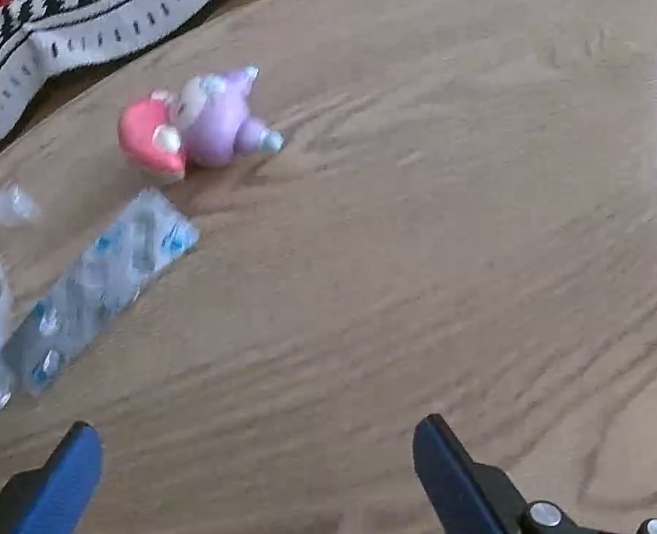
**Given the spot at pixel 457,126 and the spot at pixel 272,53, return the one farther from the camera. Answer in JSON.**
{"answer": "spot at pixel 272,53"}

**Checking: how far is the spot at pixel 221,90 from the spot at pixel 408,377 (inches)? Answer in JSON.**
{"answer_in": 6.0}

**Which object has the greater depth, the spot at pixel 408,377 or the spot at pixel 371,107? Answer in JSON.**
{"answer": "spot at pixel 371,107"}

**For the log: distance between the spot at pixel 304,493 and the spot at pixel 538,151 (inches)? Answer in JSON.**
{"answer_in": 6.6}

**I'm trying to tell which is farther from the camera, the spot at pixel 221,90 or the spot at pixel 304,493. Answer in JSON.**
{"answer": "spot at pixel 221,90"}

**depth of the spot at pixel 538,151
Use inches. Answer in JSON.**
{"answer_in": 7.1}

